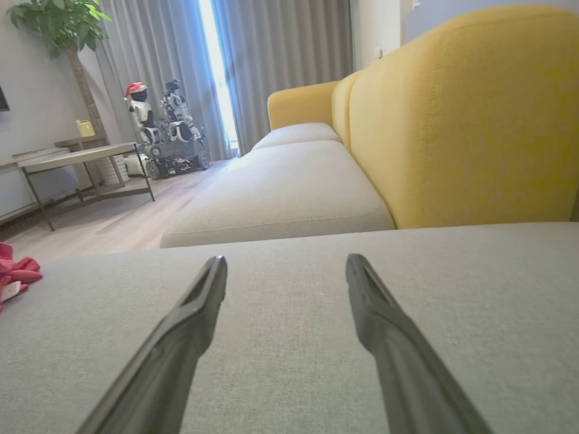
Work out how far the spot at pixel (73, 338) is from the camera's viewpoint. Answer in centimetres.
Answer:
29.7 centimetres
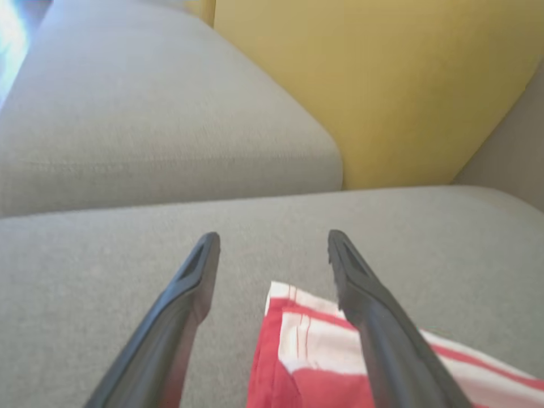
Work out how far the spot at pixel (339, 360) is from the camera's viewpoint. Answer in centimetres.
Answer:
15.2 centimetres
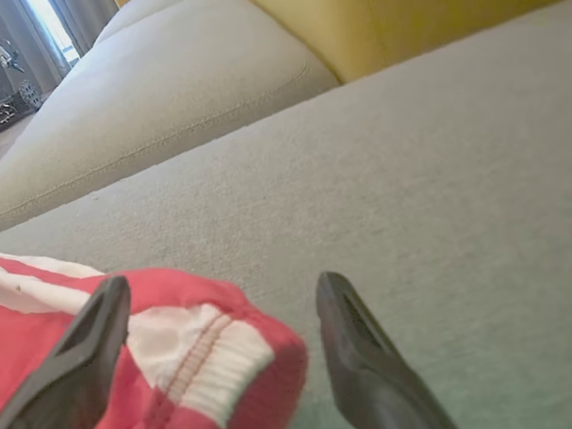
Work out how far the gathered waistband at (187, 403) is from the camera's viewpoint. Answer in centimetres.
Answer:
9.5 centimetres
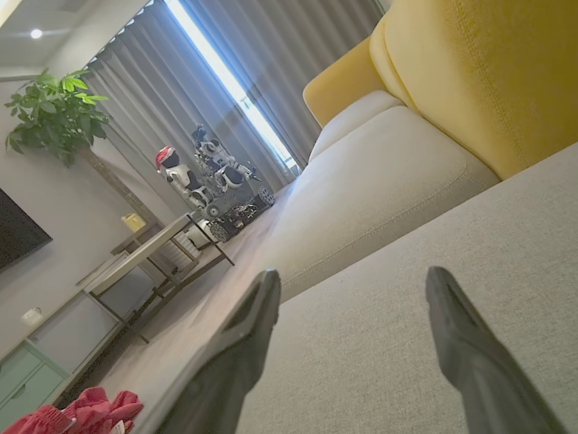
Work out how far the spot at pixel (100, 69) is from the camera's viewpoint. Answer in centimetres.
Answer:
408.0 centimetres
